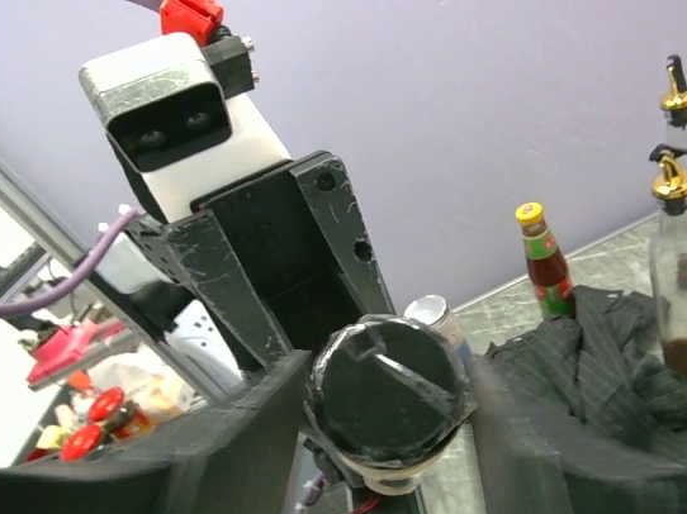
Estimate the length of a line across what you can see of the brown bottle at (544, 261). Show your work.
Physical span ≈ 4.6 cm
Endpoints: (527, 267), (562, 255)
Apparent span = √((562 - 527)² + (267 - 255)²) = 37 px
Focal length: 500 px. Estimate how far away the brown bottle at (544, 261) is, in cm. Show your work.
Depth = focal length × physical span / apparent span = 500 × 4.6 / 37 = 62.2 cm
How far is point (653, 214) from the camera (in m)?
0.840
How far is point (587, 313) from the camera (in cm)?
56.7
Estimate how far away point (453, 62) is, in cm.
65.5
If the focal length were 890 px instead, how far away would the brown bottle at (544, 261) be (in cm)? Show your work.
Depth = focal length × physical span / apparent span = 890 × 4.6 / 37 = 110.6 cm
